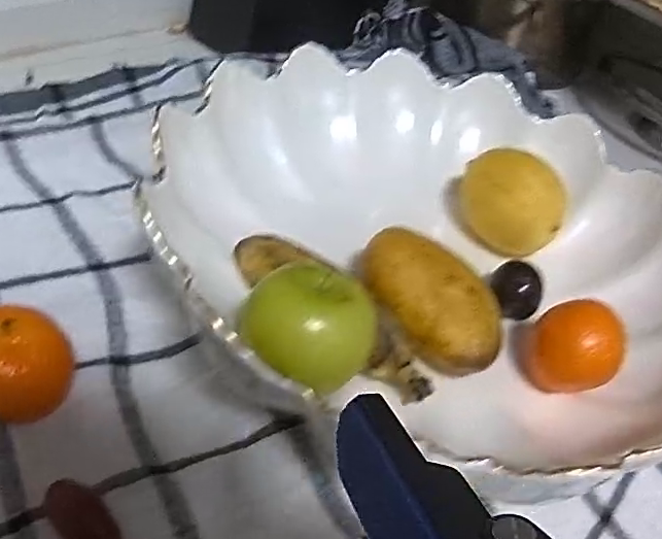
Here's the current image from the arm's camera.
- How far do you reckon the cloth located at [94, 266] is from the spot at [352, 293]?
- 13.7 cm
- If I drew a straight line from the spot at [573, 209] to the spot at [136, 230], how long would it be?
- 25.4 cm
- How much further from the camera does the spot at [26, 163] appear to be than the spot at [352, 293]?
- 11.2 cm
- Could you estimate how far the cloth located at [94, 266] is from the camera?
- 29.1 cm
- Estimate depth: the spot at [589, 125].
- 36.5 cm
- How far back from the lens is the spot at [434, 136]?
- 38.5 cm
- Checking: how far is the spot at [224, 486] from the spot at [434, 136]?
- 25.0 cm
